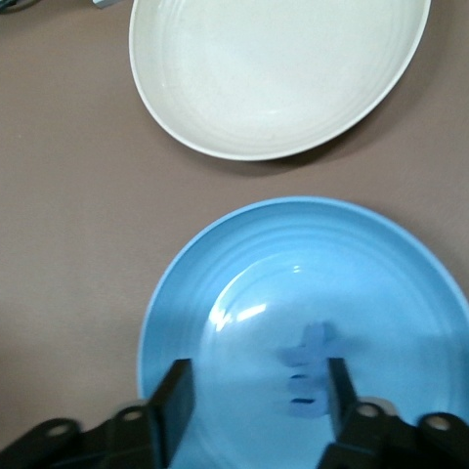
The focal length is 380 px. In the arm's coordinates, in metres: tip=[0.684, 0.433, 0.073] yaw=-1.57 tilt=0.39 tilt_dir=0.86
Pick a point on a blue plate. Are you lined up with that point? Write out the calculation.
Blue plate: at (184, 293)
Going straight down, the gripper lands at: (300, 348)
Gap right in the picture ≈ -0.073 m
Gap up in the picture ≈ 0.034 m
Picture right, in the arm's axes = (cos(yaw), sin(yaw)) = (cos(-1.57), sin(-1.57)) = (0.001, -1.000)
Picture up, in the arm's axes = (-sin(yaw), cos(yaw)) = (1.000, 0.001)
Move = gap right × picture right + gap up × picture up = -0.073 × (0.001, -1.000) + 0.034 × (1.000, 0.001) = (0.034, 0.073) m
Goal = tip + move = (0.684, 0.433) + (0.034, 0.073) = (0.718, 0.506) m
Length of the move = √(0.034² + 0.073²) = 0.081 m
Lined up (within 0.02 m)? 0.081 ≥ 0.02, so no
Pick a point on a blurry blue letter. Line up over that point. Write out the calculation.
Blurry blue letter: at (307, 362)
Going straight down, the gripper lands at: (300, 348)
Gap right in the picture ≈ 0.004 m
Gap up in the picture ≈ -0.008 m
Picture right, in the arm's axes = (cos(yaw), sin(yaw)) = (cos(-1.57), sin(-1.57)) = (0.001, -1.000)
Picture up, in the arm's axes = (-sin(yaw), cos(yaw)) = (1.000, 0.001)
Move = gap right × picture right + gap up × picture up = 0.004 × (0.001, -1.000) + (-0.008) × (1.000, 0.001) = (-0.008, -0.004) m
Goal = tip + move = (0.684, 0.433) + (-0.008, -0.004) = (0.676, 0.429) m
Length of the move = √((-0.008)² + (-0.004)²) = 0.009 m
Lined up to begin with (within 0.02 m)? 0.009 < 0.02, so yes
